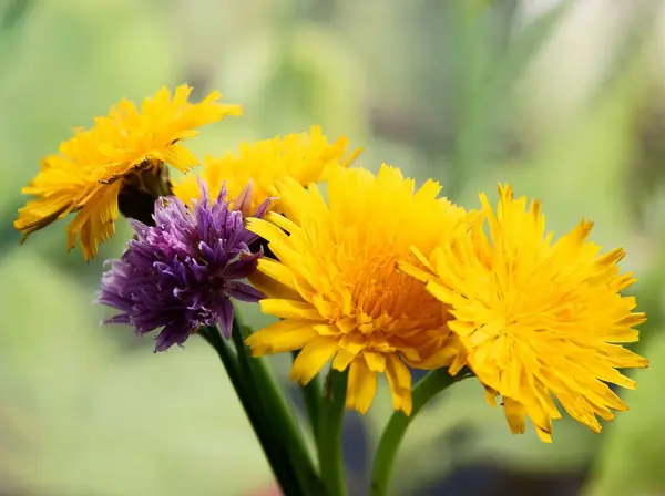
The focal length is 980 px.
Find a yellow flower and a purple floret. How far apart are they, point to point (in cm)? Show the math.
Yellow flower: pixel (536, 314), depth ≈ 15.9 cm
Purple floret: pixel (182, 270), depth ≈ 15.5 cm
Offset across the image ≈ 5.7 cm
Depth offset = 15.9 − 15.5 = 0.4 cm
Distance = √(offset across the image² + depth offset²) = √(5.7² + 0.4²) = 5.7 cm
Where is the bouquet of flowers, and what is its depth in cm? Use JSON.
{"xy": [338, 280], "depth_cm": 15.8}
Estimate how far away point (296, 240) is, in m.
0.16
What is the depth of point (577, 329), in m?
0.16
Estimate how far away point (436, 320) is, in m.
0.16
